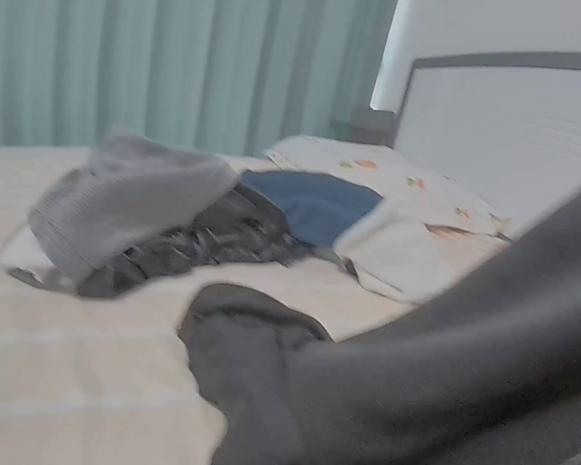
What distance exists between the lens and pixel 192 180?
38.5 centimetres

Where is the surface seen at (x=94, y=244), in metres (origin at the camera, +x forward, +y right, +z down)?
(0.309, -0.168, 0.004)

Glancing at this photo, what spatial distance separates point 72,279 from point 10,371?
10.2 cm

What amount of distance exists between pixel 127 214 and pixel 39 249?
0.085 metres

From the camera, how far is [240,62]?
1.481 meters

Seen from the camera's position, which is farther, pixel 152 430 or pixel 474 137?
pixel 474 137

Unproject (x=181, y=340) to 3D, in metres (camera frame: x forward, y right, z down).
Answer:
(0.270, -0.083, 0.078)

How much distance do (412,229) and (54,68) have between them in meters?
1.514

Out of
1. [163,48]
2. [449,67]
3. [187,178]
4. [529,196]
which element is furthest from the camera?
[163,48]

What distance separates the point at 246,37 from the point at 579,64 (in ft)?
3.832

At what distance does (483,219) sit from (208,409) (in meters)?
0.763

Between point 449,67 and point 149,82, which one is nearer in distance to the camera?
point 449,67

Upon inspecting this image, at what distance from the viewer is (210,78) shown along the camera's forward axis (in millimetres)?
1478

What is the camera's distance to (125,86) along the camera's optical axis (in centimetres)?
140.9

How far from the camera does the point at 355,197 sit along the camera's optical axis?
1.473 feet

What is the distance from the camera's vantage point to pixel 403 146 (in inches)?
49.69

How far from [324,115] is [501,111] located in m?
0.940

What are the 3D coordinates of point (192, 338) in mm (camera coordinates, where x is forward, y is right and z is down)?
(257, -70, 73)

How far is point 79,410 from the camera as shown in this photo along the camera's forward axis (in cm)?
19.3

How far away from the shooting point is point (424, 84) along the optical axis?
1.190 meters

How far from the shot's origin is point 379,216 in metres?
0.404

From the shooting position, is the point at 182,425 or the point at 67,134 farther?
the point at 67,134

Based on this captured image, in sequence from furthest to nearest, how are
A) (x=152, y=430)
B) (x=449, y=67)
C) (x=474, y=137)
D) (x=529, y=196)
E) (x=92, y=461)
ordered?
(x=449, y=67)
(x=474, y=137)
(x=529, y=196)
(x=152, y=430)
(x=92, y=461)
